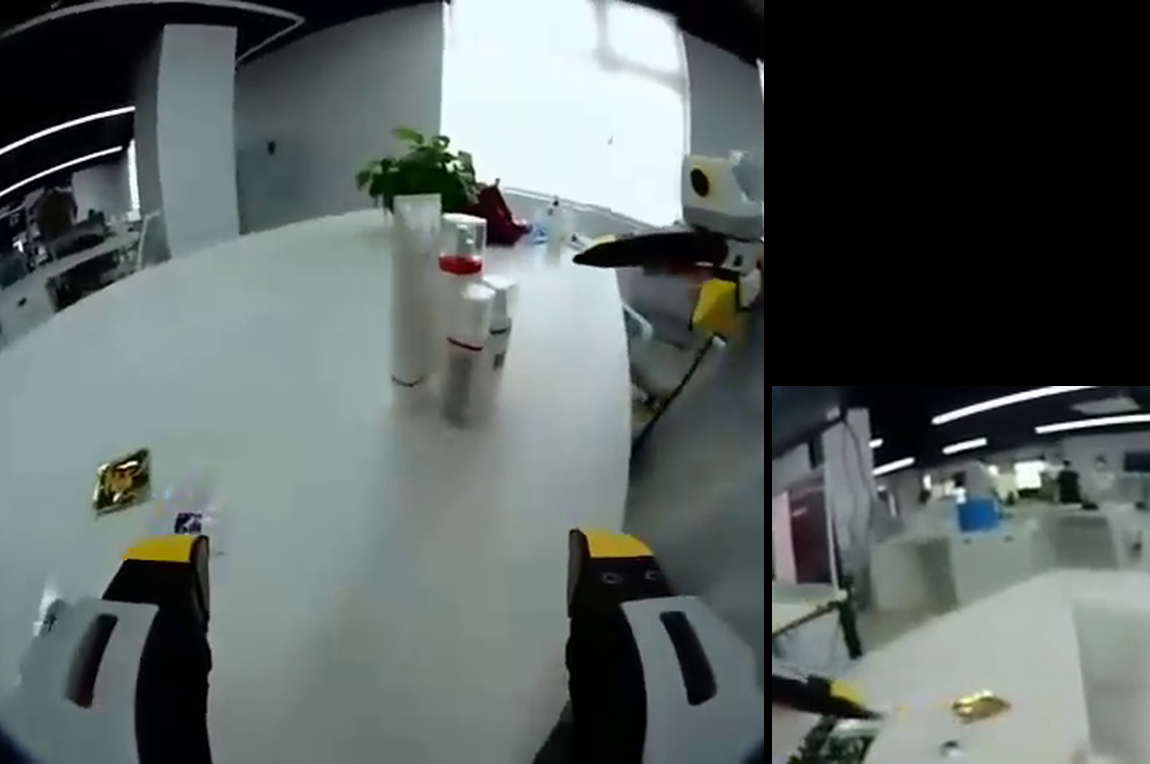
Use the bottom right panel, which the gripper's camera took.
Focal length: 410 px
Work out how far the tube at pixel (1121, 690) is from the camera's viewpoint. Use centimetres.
21.4
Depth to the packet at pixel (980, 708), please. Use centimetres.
51.4
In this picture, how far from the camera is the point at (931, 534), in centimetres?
355.3
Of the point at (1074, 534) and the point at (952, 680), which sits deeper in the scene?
point at (1074, 534)
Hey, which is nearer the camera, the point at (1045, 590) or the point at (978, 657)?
point at (978, 657)
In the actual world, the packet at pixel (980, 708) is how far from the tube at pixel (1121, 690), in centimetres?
32.6
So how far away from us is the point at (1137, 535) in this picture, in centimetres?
235.3
